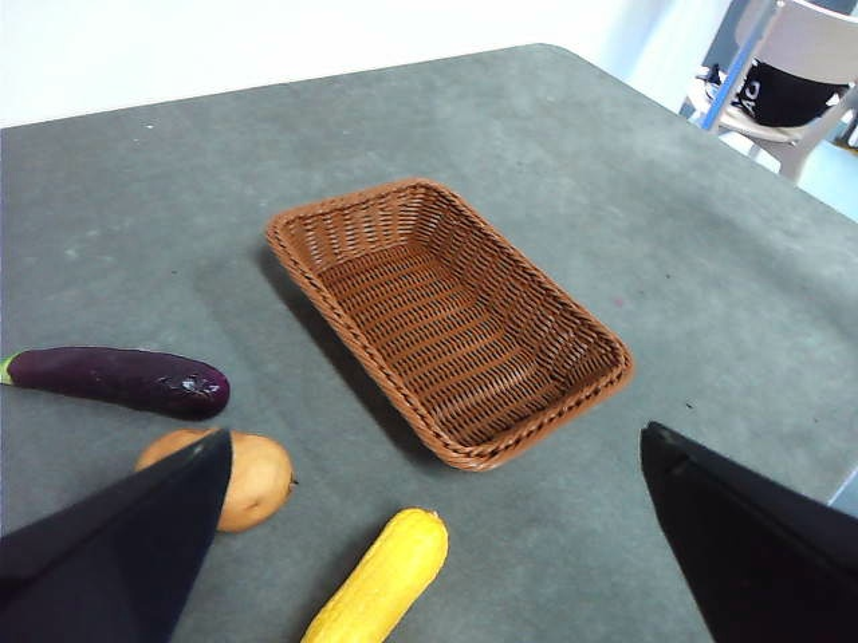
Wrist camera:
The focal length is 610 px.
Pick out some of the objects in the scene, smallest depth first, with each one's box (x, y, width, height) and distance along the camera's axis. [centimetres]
- yellow squash: [302, 508, 146, 135]; 36.6 cm
- brown potato: [135, 427, 159, 105]; 37.2 cm
- purple eggplant: [0, 347, 229, 74]; 42.7 cm
- brown wicker basket: [267, 178, 366, 292]; 54.5 cm
- black bag: [733, 60, 116, 67]; 189.1 cm

